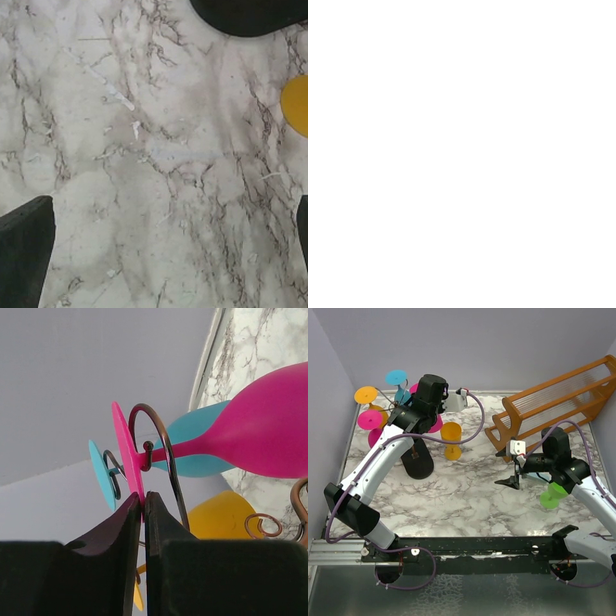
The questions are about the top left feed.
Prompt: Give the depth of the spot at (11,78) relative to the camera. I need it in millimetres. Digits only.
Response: 399

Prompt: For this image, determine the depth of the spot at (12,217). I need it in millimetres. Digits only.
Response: 125

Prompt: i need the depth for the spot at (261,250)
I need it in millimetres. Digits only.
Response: 376

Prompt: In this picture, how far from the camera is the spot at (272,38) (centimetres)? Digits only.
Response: 45.4

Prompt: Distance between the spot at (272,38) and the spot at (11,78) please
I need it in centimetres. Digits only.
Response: 27.0

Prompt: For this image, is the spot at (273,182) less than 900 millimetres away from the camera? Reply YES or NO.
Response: YES

